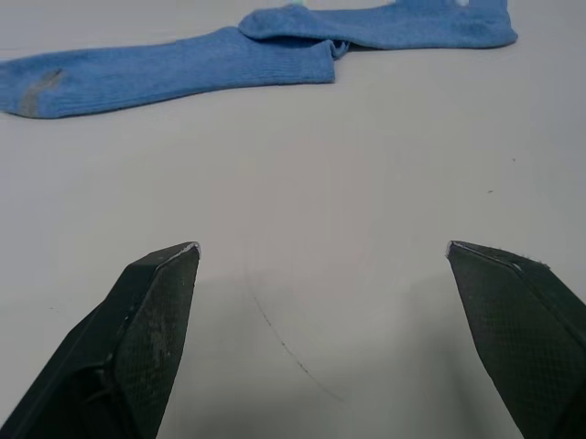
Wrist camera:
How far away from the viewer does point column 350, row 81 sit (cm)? 24.0 cm
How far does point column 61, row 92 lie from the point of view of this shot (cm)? 23.0 cm
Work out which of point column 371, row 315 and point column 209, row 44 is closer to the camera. point column 371, row 315
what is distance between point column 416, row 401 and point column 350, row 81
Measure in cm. 20.0 cm
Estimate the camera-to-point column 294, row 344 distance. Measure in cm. 11.4 cm
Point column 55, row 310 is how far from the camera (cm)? 12.2 cm
